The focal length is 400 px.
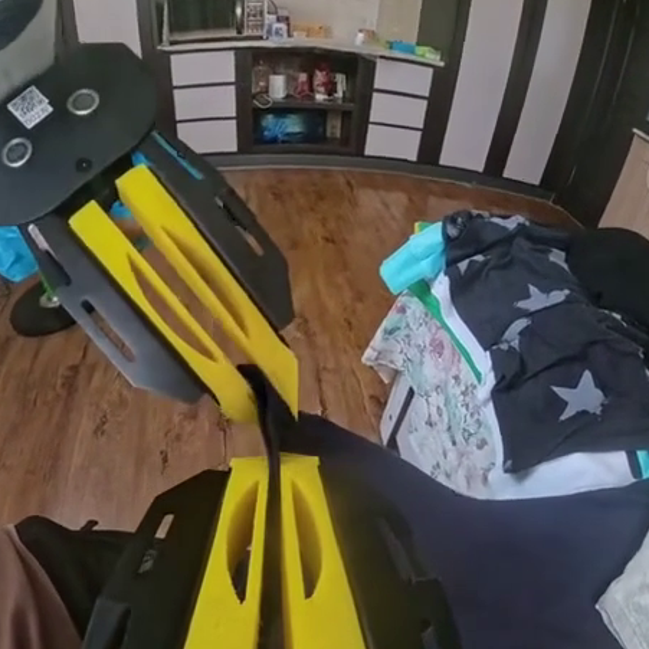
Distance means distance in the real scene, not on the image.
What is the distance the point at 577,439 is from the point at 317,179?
11.975 ft

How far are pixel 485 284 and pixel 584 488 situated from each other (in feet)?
1.54

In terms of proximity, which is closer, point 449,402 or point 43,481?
point 449,402

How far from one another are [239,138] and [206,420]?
320.2 centimetres

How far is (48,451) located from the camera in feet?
4.35

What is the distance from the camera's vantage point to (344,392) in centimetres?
174.4

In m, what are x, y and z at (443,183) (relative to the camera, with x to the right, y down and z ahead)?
(1.255, -1.538, 4.236)

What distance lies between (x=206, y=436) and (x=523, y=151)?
4.43 meters

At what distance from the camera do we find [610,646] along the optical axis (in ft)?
1.06

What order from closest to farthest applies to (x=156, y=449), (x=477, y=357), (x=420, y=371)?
(x=477, y=357) < (x=420, y=371) < (x=156, y=449)

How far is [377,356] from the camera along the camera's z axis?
1.35m

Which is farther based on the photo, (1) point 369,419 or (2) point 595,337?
(1) point 369,419

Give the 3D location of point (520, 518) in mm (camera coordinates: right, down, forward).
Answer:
(262, 228, 444)

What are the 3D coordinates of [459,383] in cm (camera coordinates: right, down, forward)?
(30.4, 11.8, 88.0)

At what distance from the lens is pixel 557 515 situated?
450 mm

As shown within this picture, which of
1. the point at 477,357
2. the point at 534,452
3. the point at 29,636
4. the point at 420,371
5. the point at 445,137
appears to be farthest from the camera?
the point at 445,137

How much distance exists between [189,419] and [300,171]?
3083 mm

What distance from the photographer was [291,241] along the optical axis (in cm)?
277.9

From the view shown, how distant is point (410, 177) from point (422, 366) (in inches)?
141.00

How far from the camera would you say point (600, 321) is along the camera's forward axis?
687 millimetres

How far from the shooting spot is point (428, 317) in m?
1.08

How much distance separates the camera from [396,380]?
141.0cm
